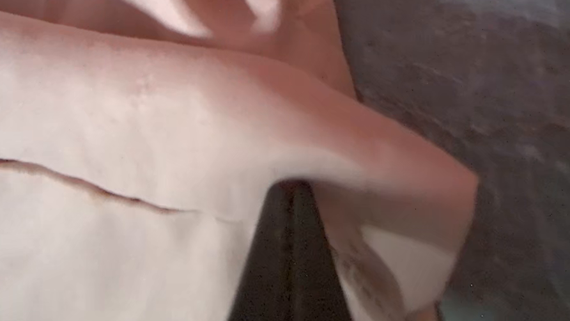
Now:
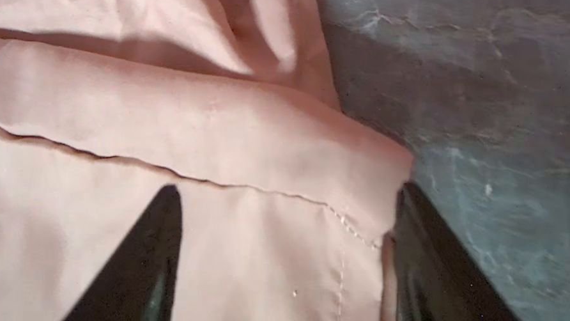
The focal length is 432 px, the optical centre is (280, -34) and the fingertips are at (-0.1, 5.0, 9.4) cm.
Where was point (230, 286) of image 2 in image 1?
out of view
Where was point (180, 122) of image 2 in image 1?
[96, 112]
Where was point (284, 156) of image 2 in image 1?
[253, 168]
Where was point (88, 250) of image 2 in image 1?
out of view
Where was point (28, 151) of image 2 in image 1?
out of view
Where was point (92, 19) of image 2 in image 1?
out of view
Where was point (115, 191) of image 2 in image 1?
[18, 209]
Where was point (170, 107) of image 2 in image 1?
[82, 88]
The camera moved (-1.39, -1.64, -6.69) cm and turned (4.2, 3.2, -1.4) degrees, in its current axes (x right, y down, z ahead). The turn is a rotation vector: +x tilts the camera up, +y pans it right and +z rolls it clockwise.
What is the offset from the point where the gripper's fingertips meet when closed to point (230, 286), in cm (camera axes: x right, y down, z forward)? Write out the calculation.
Same point in image 1: out of view, so can't triangulate
Depth by eye: about 16.8 cm
Right of the camera: about -2.0 cm
Down from the camera: about 11.7 cm
Offset = (right, down, depth) - fingertips = (-2.0, 11.7, 16.8) - (-0.1, 5.0, 9.4) = (-1.9, 6.7, 7.4) cm
Is that point where the fingertips would close? no
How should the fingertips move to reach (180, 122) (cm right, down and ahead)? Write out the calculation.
Same point in image 1: (96, 112)
Lens distortion: small
Corrected for the turn = (96, 112) rotated by (-4.2, -3.2, 1.4) degrees = (57, 148)
Disparity in x = 57 - 180 = -123 px
Pixels from centre = 57 - 280 = -223 px
Depth = (focal length * move right - pixels from centre * move ahead) / disparity = (432 * (-1.39) - (-223) * (-6.69)) / (-123) = (-600.48 - 1491.87) / (-123) = -2092.35 / (-123) = 17.0 cm
Right of the camera: about -4.0 cm
Down from the camera: about 5.7 cm
Offset = (right, down, depth) - fingertips = (-4.0, 5.7, 17.0) - (-0.1, 5.0, 9.4) = (-3.9, 0.7, 7.6) cm
Is that point where the fingertips would close? no
